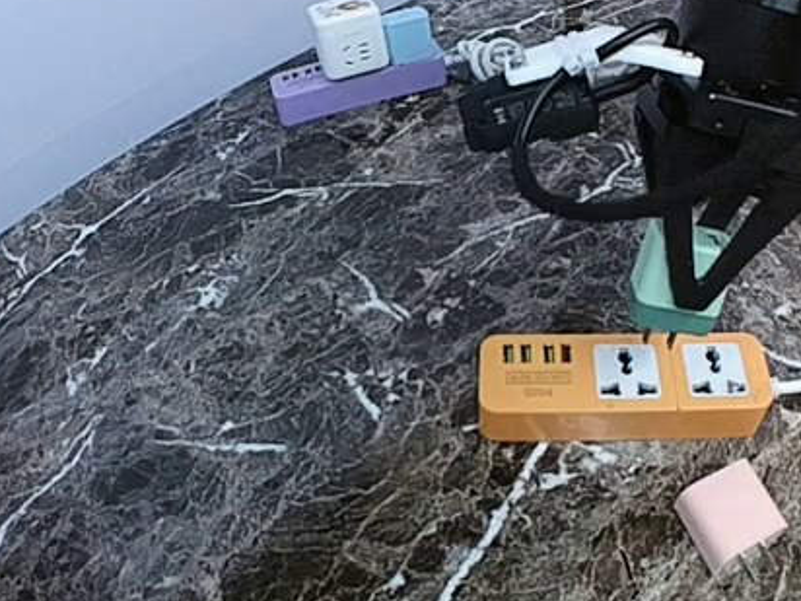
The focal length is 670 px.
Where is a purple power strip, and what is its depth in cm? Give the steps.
Location: (306, 98)
Edges: (276, 101), (444, 59)
Span in the image = √((444 − 276)² + (101 − 59)²) = 173 px
True span ≈ 15.5 cm
Depth = focal length × true span / span in the image = 670 × 15.5 / 173 = 60.0 cm
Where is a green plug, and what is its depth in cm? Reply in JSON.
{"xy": [656, 312], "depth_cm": 28.1}
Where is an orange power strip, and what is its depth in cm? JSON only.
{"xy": [551, 389], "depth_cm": 32.9}
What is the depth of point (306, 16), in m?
0.699
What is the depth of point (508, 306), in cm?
40.9
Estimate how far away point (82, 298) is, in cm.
48.4
